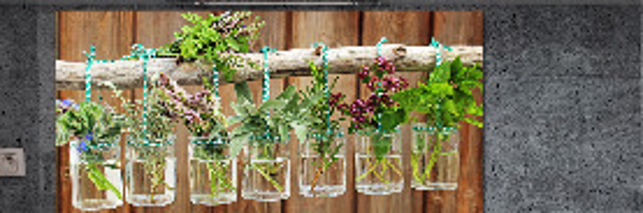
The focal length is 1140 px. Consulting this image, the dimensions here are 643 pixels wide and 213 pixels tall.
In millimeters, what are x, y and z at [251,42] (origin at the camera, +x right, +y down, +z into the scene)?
(-164, -151, 2721)

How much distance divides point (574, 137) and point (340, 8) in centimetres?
64

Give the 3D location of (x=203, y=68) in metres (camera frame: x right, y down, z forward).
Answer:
(-0.28, -0.09, 2.73)

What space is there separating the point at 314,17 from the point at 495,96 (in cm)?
47

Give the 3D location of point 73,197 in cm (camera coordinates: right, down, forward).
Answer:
(-59, 22, 276)

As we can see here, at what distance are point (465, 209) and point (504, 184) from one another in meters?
0.11

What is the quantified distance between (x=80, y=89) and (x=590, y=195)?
1251 millimetres

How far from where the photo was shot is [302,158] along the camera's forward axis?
2.70 metres

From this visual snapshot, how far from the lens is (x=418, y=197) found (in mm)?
2707

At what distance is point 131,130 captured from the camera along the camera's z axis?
271cm

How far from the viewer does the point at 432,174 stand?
2.70 metres

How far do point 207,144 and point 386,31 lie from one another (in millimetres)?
497

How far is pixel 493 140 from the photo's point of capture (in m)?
2.71

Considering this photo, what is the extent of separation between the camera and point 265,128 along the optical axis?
8.74ft

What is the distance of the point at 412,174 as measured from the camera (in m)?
2.70

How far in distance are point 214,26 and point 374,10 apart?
38 cm

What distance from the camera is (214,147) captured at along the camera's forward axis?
2.67m

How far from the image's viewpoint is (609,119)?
2.69m
